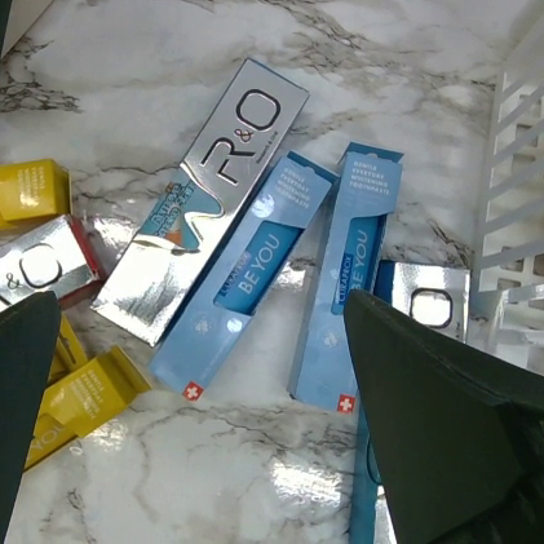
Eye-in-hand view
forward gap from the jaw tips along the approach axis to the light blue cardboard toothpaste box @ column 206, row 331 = 7.4 centimetres
